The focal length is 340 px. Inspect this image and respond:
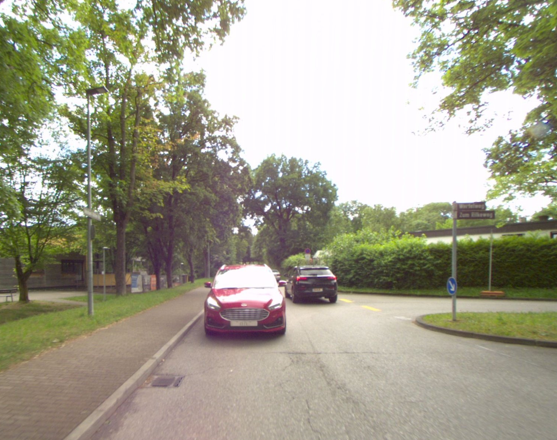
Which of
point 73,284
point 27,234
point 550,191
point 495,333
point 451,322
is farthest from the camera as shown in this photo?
point 73,284

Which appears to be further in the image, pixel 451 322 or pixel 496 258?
pixel 496 258

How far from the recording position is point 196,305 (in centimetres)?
1321

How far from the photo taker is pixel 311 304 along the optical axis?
48.8 feet

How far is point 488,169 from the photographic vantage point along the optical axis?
48.8 feet

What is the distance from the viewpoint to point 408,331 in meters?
8.88

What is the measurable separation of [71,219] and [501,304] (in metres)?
23.1

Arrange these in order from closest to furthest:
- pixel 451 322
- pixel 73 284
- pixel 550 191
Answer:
pixel 451 322, pixel 550 191, pixel 73 284

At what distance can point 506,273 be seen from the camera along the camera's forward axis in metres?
18.1

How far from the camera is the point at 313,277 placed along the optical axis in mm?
13503

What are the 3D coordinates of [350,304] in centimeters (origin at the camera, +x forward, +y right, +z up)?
(1483, 290, -362)

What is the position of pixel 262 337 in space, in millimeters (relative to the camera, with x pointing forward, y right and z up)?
(6959, -374, -2480)

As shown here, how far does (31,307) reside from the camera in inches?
652

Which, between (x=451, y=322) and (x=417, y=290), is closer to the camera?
(x=451, y=322)

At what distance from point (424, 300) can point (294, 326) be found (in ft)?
34.0

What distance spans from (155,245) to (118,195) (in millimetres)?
9918

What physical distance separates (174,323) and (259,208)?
1697 inches

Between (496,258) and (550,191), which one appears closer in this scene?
(496,258)

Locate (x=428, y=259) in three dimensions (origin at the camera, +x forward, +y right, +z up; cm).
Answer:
(1891, 732, -213)

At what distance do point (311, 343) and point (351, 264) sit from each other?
14.8 metres

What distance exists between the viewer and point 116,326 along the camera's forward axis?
785cm

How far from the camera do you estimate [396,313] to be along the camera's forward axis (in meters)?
12.2

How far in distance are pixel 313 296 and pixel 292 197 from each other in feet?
124
